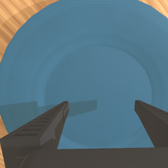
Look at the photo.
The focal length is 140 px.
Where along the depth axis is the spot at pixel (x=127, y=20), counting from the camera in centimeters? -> 14.6 cm
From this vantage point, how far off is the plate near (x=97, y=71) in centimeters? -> 17.1 cm
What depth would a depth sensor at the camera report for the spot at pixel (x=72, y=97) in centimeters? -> 18.1 cm
